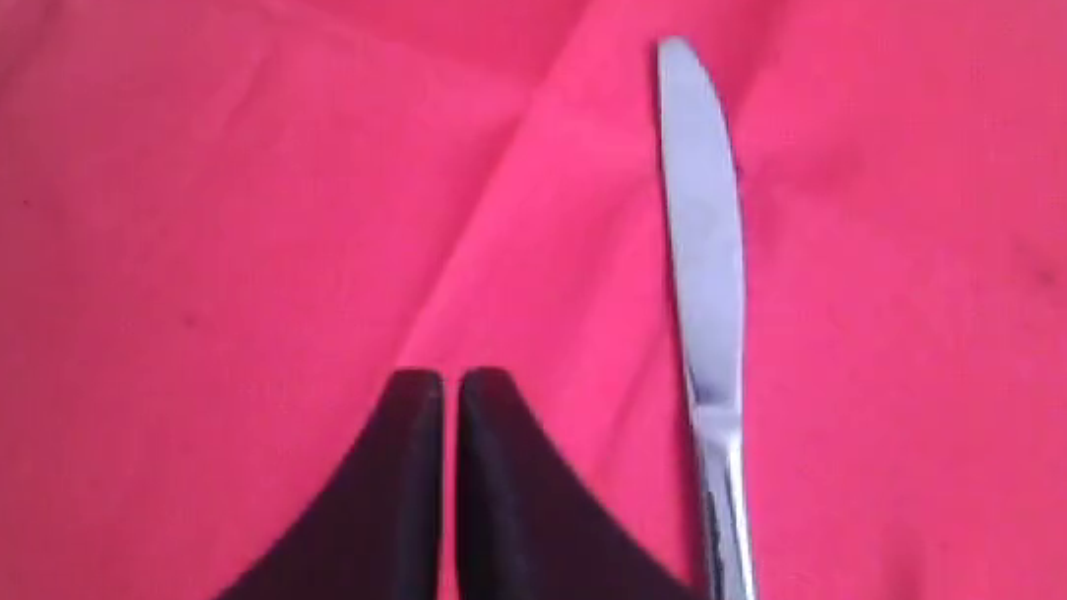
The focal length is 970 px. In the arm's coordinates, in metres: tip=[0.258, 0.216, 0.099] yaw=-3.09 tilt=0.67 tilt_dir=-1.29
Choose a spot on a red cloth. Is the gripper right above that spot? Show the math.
Red cloth: pixel (215, 91)
Spot straight below the gripper: (519, 445)
Offset right in the image ≈ -0.085 m
Offset up in the image ≈ 0.096 m
Image right, in the arm's axes = (cos(yaw), sin(yaw)) = (cos(-3.09), sin(-3.09)) = (-0.999, -0.052)
Image up, in the arm's axes = (-sin(yaw), cos(yaw)) = (0.052, -0.999)
Move = offset right × image right + offset up × image up = -0.085 × (-0.999, -0.052) + 0.096 × (0.052, -0.999) = (0.090, -0.091) m
Target = tip + move = (0.258, 0.216) + (0.090, -0.091) = (0.348, 0.125) m
Length of the move = √(0.090² + (-0.091)²) = 0.128 m
Lined up (within 0.02 m)? 0.128 ≥ 0.02, so no
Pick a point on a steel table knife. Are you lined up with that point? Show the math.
Steel table knife: pixel (701, 248)
Spot straight below the gripper: (519, 445)
Offset right in the image ≈ 0.045 m
Offset up in the image ≈ 0.047 m
Image right, in the arm's axes = (cos(yaw), sin(yaw)) = (cos(-3.09), sin(-3.09)) = (-0.999, -0.052)
Image up, in the arm's axes = (-sin(yaw), cos(yaw)) = (0.052, -0.999)
Move = offset right × image right + offset up × image up = 0.045 × (-0.999, -0.052) + 0.047 × (0.052, -0.999) = (-0.043, -0.049) m
Target = tip + move = (0.258, 0.216) + (-0.043, -0.049) = (0.215, 0.167) m
Length of the move = √((-0.043)² + (-0.049)²) = 0.065 m
Lined up (within 0.02 m)? 0.065 ≥ 0.02, so no
